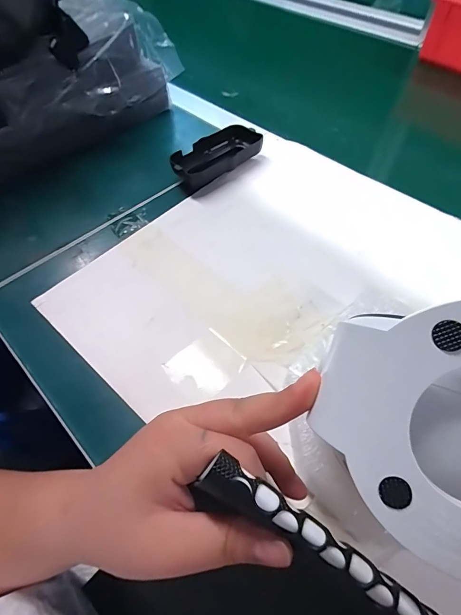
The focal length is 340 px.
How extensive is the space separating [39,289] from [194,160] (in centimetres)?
21.6

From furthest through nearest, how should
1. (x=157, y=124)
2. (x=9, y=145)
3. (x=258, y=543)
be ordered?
(x=157, y=124), (x=9, y=145), (x=258, y=543)

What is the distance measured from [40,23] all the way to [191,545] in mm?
480

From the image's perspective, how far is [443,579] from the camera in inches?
6.40

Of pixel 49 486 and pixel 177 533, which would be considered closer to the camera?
pixel 177 533

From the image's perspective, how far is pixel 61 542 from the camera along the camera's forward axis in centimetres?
16.7

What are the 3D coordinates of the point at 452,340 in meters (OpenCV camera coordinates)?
(0.077, 0.011, 0.118)

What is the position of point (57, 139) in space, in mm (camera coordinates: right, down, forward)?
(-202, -196, 401)

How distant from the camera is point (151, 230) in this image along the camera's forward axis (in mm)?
348

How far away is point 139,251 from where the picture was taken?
0.331m

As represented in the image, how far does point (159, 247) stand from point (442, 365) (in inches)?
10.58

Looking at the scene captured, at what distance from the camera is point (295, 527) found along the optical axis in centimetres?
13.3

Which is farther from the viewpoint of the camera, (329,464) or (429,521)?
(329,464)

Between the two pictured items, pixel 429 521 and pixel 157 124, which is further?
pixel 157 124

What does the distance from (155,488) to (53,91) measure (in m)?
0.437

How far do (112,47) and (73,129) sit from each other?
10.4 centimetres

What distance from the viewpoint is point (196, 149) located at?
39.2 centimetres

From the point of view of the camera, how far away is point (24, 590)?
0.686 feet

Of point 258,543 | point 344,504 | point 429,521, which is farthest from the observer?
point 344,504

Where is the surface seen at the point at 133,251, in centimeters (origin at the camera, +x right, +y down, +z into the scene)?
(-9.3, -5.4, 33.1)

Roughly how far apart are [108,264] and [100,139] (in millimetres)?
208

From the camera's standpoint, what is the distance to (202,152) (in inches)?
15.42

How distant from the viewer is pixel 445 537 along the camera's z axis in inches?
4.51
